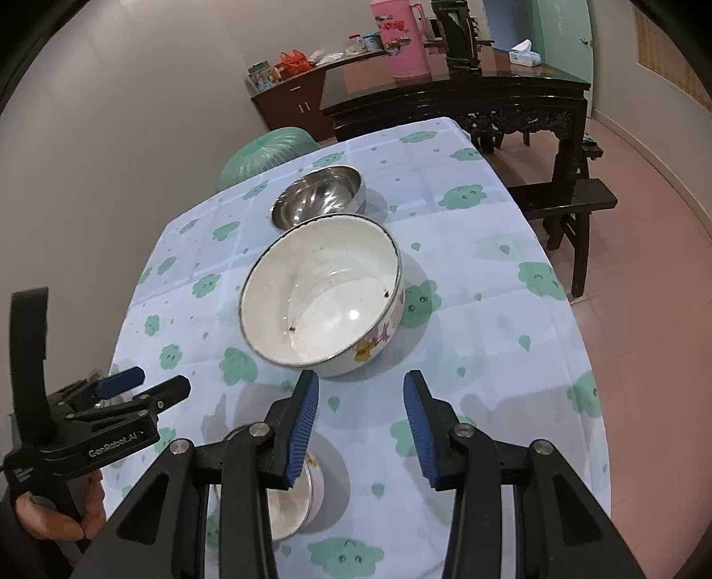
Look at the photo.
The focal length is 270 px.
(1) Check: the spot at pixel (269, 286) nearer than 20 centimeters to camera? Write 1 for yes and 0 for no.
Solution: 0
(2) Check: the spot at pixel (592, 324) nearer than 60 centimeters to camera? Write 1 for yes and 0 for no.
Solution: 0
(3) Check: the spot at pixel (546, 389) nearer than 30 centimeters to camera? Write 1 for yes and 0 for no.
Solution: 1
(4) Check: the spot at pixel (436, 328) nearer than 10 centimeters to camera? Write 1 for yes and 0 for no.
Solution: 0
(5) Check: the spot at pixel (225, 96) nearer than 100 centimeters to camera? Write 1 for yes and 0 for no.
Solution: 0
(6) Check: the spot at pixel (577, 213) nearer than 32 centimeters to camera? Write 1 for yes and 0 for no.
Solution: 0
